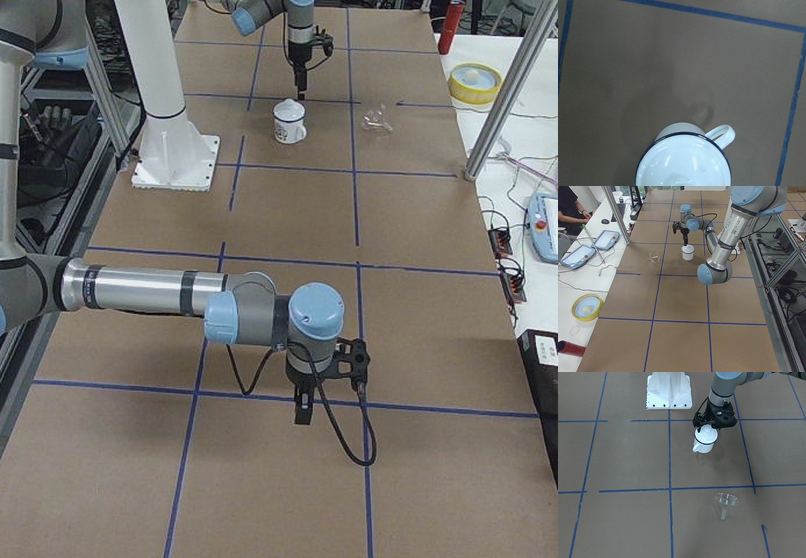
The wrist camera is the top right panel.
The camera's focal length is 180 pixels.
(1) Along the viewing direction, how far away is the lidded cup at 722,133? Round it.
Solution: About 0.26 metres from the camera.
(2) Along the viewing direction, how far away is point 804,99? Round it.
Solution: About 0.31 metres from the camera.
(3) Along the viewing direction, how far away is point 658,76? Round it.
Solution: About 0.30 metres from the camera.
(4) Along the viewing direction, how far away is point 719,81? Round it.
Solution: About 0.30 metres from the camera.
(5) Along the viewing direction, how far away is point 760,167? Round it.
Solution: About 0.31 metres from the camera.
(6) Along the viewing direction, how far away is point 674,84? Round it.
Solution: About 0.30 metres from the camera.
